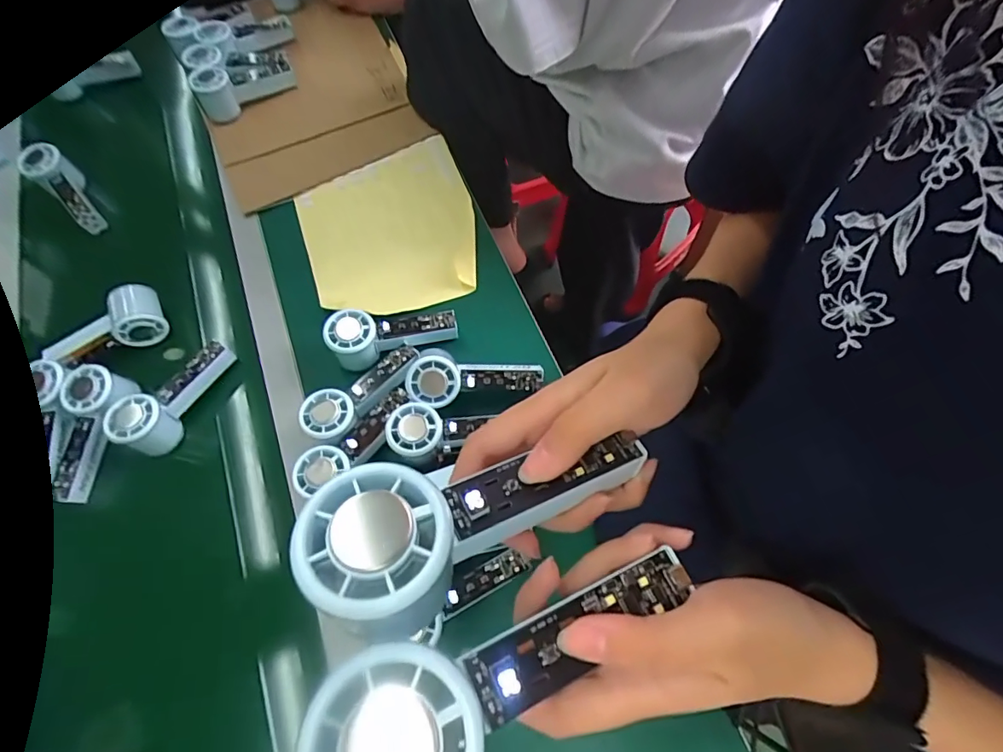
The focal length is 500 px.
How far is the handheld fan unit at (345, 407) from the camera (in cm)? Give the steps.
Edges: (310, 438), (409, 345)
True size ≈ 15.3 cm
Size in the image = √((409 − 310)² + (438 − 345)²) = 136 px
Depth = focal length × true size / size in the image = 500 × 15.3 / 136 = 56.2 cm
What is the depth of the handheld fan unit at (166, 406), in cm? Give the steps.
Edges: (106, 438), (237, 357)
True size ≈ 18.1 cm
Size in the image = √((237 − 106)² + (438 − 357)²) = 154 px
Depth = focal length × true size / size in the image = 500 × 18.1 / 154 = 58.8 cm
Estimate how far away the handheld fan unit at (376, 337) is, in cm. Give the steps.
Edges: (322, 338), (457, 338)
True size ≈ 16.1 cm
Size in the image = 457 − 322 = 135 px
Depth = focal length × true size / size in the image = 500 × 16.1 / 135 = 59.6 cm
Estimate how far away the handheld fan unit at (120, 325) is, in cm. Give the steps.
Edges: (41, 354), (170, 326)
True size ≈ 16.7 cm
Size in the image = √((170 − 41)² + (354 − 326)²) = 132 px
Depth = focal length × true size / size in the image = 500 × 16.7 / 132 = 63.3 cm
